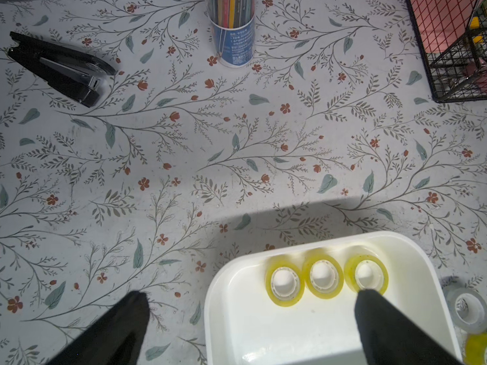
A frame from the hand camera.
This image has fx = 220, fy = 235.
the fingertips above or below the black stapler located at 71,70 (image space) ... below
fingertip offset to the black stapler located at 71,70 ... left 10.6 inches, then up 2.8 inches, then forward 11.9 inches
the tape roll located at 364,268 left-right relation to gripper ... right
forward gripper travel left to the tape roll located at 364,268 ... 5.7 inches
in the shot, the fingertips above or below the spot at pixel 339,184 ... below
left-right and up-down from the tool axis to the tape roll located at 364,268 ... right 6.0 inches, then down 5.8 inches
